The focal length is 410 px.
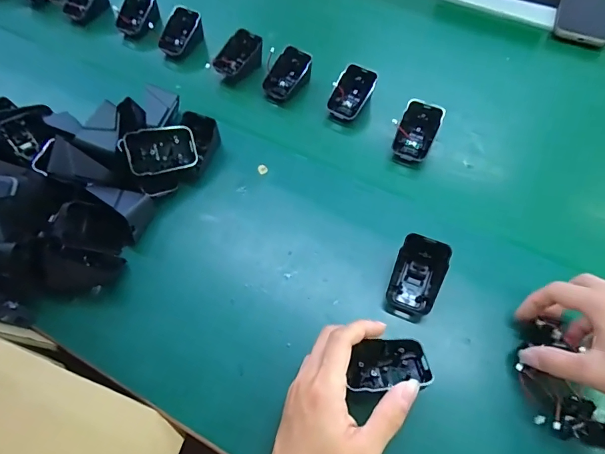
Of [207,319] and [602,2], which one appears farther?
[602,2]

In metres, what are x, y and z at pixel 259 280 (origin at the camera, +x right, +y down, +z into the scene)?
(-0.043, 0.053, 0.411)

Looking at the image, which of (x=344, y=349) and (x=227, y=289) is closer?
(x=344, y=349)

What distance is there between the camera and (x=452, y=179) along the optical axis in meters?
0.48

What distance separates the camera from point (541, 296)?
348 mm

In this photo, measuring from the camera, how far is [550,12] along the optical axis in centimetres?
62.8

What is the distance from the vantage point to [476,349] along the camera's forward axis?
0.37 meters

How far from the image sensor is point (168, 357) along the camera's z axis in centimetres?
38.1

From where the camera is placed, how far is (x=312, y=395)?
11.50 inches

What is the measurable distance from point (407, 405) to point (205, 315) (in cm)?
20.3

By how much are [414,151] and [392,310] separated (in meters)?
0.20

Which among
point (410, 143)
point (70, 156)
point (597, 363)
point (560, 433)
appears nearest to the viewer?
point (597, 363)

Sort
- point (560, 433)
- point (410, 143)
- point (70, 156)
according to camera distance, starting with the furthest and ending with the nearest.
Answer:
point (410, 143)
point (70, 156)
point (560, 433)

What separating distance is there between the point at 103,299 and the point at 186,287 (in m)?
0.08

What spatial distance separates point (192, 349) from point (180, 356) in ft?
0.04

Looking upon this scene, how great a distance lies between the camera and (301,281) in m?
0.41

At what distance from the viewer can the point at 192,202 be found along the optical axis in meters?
0.45

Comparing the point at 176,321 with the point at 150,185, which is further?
the point at 150,185

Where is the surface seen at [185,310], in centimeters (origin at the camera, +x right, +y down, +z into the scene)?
(-11.3, 8.1, 39.8)

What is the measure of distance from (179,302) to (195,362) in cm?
5.9

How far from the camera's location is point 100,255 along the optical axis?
1.353ft

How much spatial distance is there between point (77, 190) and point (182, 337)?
0.19 metres

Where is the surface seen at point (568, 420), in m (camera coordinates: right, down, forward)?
(0.214, 0.156, 0.330)
